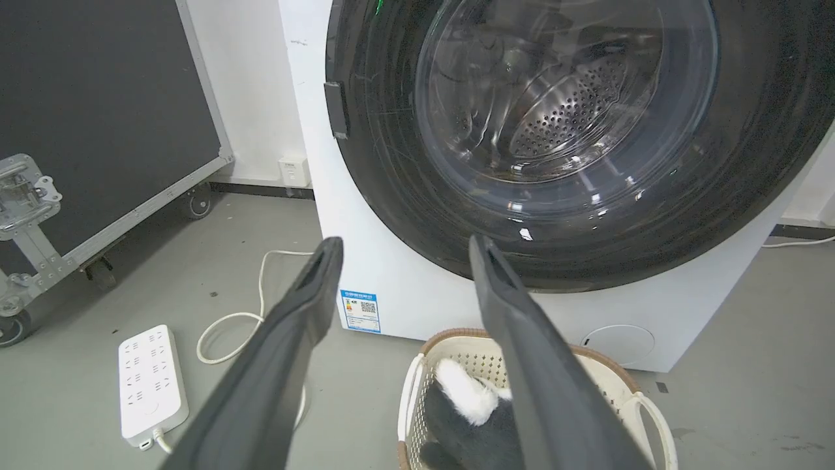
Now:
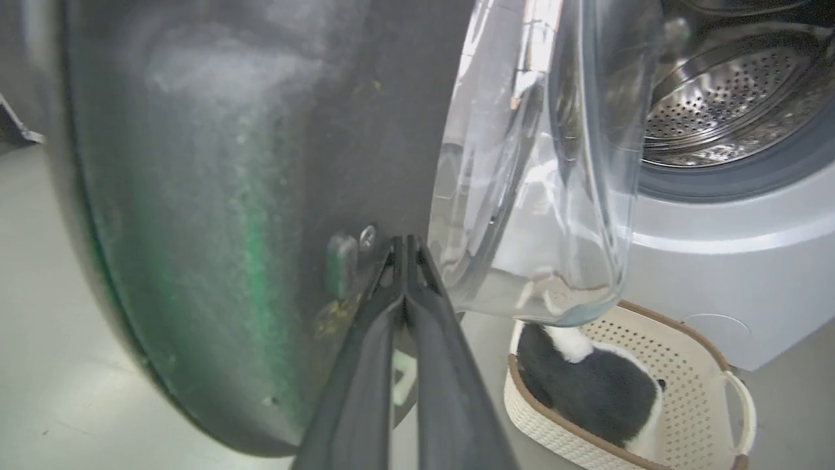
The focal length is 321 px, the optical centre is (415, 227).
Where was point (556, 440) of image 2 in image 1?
out of view
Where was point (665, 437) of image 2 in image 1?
out of view
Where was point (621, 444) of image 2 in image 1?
out of view
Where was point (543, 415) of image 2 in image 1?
out of view
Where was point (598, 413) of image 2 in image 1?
out of view
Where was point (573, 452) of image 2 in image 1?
out of view
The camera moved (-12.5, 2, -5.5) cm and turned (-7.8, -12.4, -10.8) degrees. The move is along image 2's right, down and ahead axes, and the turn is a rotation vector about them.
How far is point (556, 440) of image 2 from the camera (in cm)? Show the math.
Same point in image 1: out of view, so can't triangulate
Depth ≈ 44.5 cm
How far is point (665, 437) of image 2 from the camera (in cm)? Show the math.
Same point in image 1: out of view, so can't triangulate
Depth ≈ 47.3 cm
